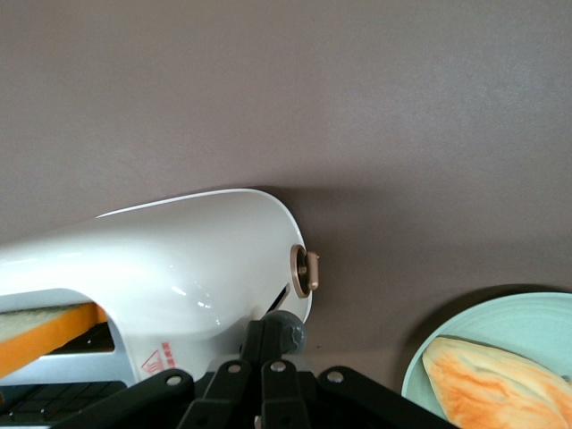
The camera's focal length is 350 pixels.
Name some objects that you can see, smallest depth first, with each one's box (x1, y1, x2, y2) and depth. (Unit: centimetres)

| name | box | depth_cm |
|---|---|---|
| white toaster | [0, 189, 317, 386] | 14.9 |
| orange bread slice | [0, 303, 105, 378] | 15.0 |
| orange bread slice | [423, 337, 572, 429] | 24.0 |
| green plate | [401, 292, 572, 418] | 25.8 |

